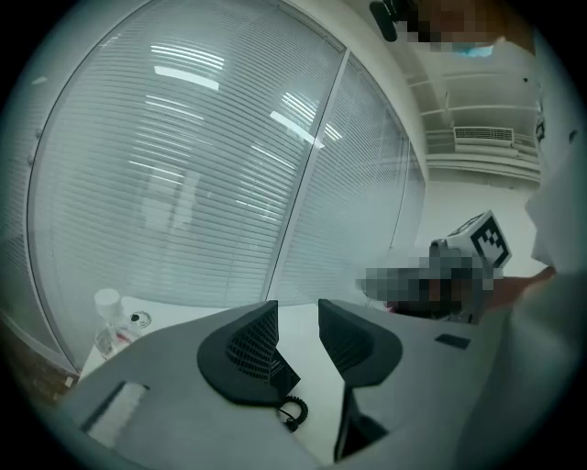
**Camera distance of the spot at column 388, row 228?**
~100.0 cm

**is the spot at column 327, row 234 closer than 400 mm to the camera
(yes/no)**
No

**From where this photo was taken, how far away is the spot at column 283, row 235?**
~50.0 cm

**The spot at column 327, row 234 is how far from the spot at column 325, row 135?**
~46.0 cm

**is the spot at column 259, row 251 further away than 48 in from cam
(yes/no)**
No

